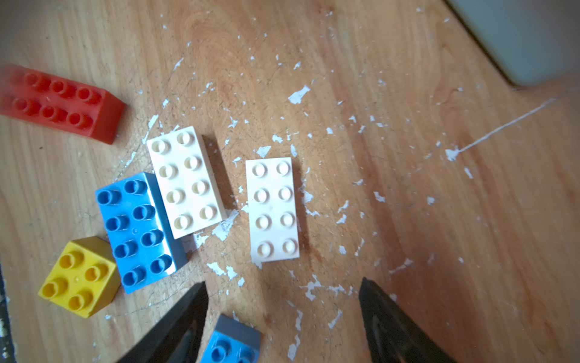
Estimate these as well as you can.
To line the tool tip up with the white lego brick at pixel x=184, y=173, do you move up or down in the image? Answer in JSON. -> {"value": "up"}
Can you tell me the distance from the gripper's fingers to the blue brick at pixel x=149, y=255 (inches)? Answer in JSON. -> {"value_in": 4}
By how much, and which way, is the white lego brick at pixel x=184, y=173 off to the side of the gripper (inches)? Answer in JSON. Positive means right. -> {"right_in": -3}
Determine whether the yellow brick at pixel x=81, y=284 is within 10 inches of the end-effector fingertips. Answer in JSON. -> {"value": true}
